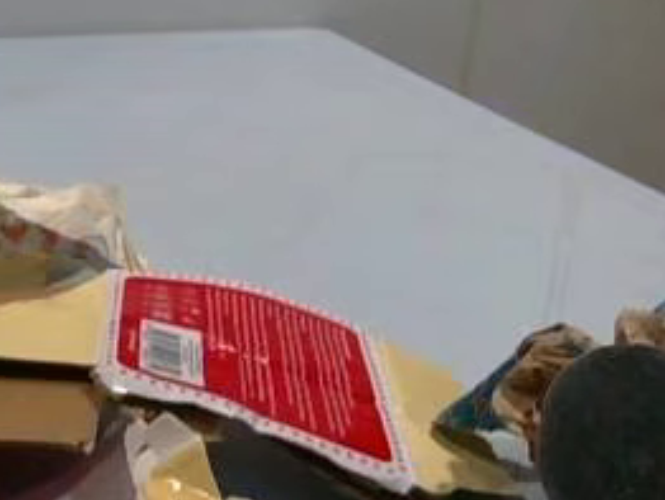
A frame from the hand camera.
1. Is pixel (90, 343) nearer the camera than pixel (620, 445) is?
no
2. I'd like the distance from the camera to pixel (57, 394). (in cm)
24.6
3. quick check: pixel (24, 21) or pixel (511, 206) closer to cam?
pixel (511, 206)
4. Can you tell how far pixel (158, 232) is from the camera in cm?
46.9
5. Depth estimate for pixel (465, 402), please. (in cm)
29.9
